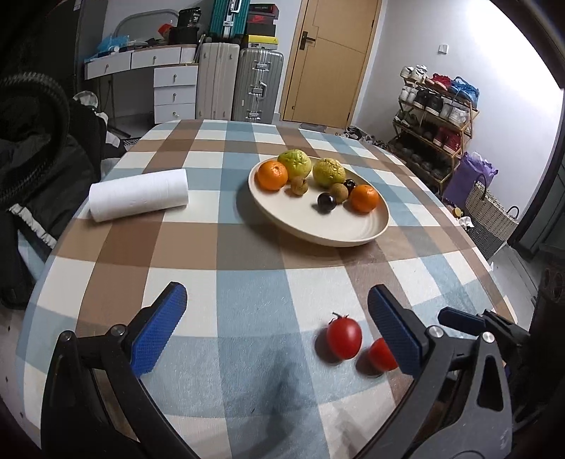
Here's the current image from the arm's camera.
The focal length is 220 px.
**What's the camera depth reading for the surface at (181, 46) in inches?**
46.9

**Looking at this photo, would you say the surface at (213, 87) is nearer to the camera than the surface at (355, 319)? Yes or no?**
no

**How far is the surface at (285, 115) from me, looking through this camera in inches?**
99.9

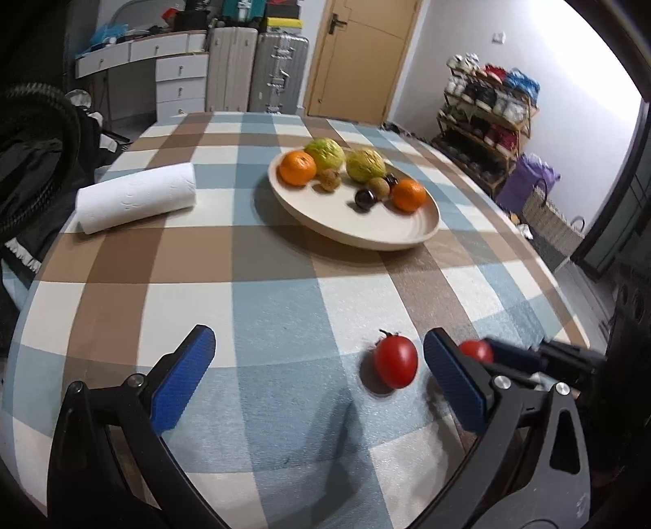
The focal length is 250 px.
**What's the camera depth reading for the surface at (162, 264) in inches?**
6.6

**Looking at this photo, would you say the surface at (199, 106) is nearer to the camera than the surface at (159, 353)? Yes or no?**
no

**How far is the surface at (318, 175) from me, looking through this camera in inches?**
11.6

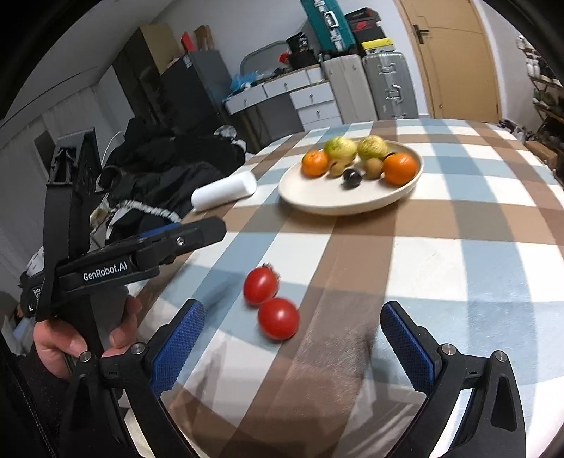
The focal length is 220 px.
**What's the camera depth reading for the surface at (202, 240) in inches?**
5.3

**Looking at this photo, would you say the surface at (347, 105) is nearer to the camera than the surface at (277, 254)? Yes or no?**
no

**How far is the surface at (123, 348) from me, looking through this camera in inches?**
4.8

